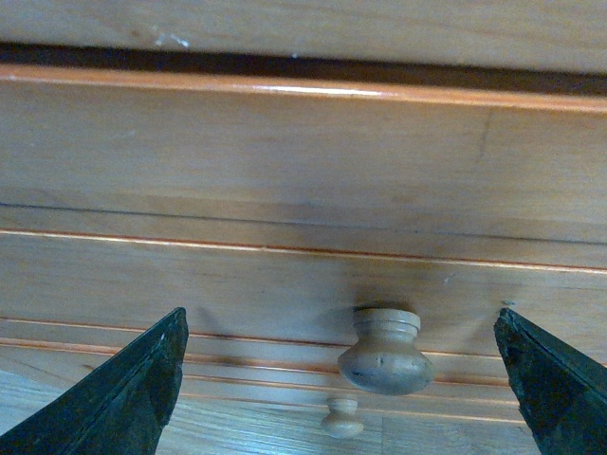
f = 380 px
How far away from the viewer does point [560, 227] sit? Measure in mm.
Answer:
Point [560, 227] sits about 66 mm away.
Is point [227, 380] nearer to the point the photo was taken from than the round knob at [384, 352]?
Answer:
No
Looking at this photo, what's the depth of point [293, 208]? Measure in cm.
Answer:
About 6.6 cm from the camera.
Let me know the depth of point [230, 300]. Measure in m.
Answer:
The camera is 0.103 m from point [230, 300].
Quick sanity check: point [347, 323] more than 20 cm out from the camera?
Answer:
No
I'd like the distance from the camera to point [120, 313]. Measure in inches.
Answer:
The camera is 4.7 in from point [120, 313].
